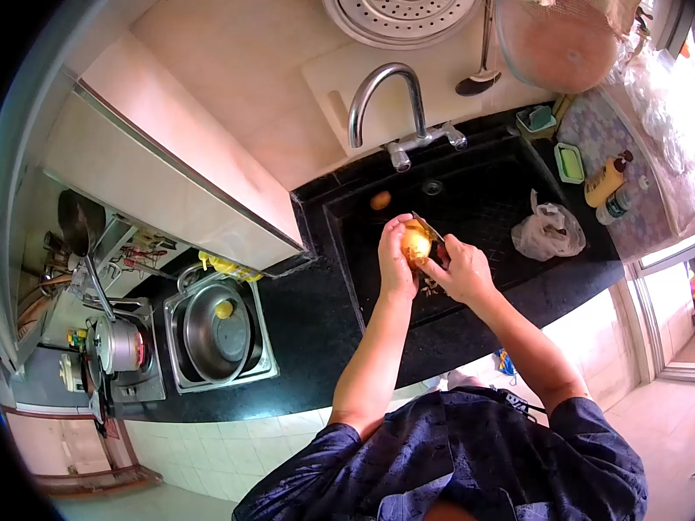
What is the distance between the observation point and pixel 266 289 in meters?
0.767

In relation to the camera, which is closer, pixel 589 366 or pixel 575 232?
pixel 575 232

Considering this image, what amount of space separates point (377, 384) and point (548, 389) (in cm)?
27.5

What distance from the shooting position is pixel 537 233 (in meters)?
0.539

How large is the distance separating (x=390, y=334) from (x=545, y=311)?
1.402 feet

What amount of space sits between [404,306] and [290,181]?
0.472 metres

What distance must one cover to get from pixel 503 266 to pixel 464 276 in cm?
35.5

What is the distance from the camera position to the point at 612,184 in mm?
388

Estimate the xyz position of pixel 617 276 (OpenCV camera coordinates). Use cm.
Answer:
(74.3, 4.5, 44.8)

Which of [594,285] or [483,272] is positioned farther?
[594,285]

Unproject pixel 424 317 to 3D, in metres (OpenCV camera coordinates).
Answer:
(0.197, 0.147, 0.655)

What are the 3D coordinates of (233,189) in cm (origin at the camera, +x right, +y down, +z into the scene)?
(-19.7, -11.9, 41.6)

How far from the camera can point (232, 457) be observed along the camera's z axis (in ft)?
4.440

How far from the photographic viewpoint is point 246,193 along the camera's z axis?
466 millimetres

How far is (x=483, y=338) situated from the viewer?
54.2cm

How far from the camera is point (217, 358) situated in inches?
33.15

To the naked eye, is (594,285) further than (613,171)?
Yes

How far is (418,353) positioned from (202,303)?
0.854 meters

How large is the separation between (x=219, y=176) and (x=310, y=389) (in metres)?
0.551

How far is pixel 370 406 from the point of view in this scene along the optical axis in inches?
14.79

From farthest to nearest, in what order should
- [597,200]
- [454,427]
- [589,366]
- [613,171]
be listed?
[589,366] > [597,200] > [613,171] > [454,427]

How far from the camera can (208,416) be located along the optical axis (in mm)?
711

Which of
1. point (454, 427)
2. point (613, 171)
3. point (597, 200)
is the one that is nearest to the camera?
point (454, 427)
